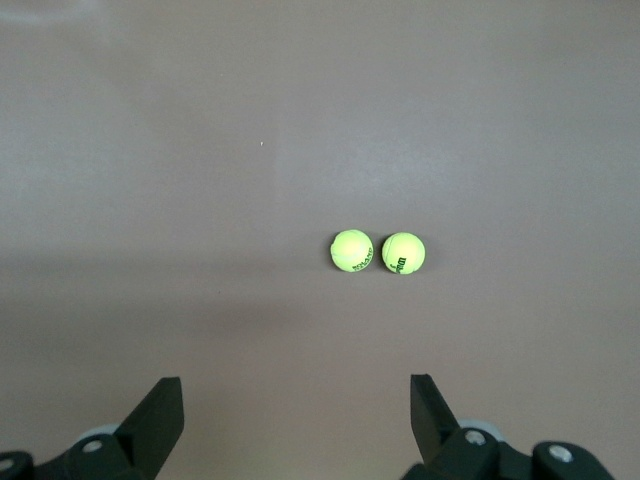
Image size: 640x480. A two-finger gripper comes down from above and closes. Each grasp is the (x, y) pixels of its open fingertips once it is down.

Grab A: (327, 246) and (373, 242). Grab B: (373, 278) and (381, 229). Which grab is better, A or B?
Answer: A

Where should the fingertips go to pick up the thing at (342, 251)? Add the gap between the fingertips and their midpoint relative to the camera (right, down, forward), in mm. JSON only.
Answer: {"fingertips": [[328, 263], [374, 236]], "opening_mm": 86, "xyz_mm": [46, 14, 621]}

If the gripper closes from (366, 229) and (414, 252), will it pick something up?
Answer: No

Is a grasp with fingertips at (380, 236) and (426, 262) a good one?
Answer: Yes

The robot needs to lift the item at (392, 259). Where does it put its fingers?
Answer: [[387, 274], [417, 230]]

